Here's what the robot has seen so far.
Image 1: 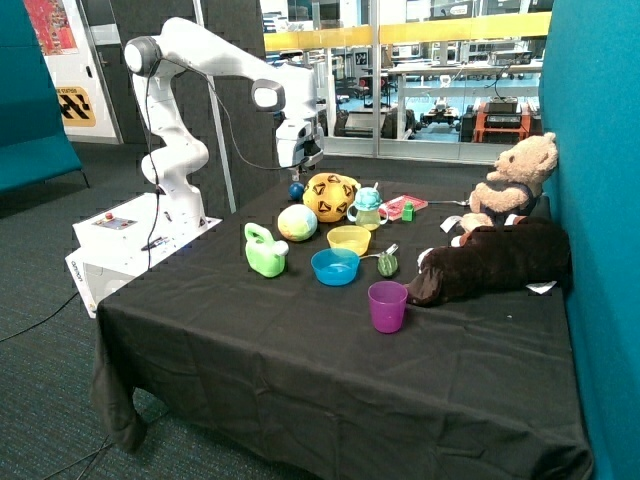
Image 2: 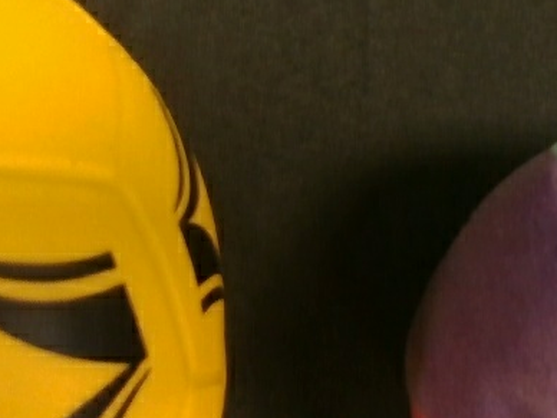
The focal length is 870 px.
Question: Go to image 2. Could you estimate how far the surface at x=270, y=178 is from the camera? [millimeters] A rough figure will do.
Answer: 228 millimetres

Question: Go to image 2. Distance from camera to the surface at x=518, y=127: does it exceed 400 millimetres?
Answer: no

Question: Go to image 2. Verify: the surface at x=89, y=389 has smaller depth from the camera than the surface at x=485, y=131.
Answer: yes

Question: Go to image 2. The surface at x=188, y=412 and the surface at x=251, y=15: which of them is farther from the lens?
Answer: the surface at x=251, y=15

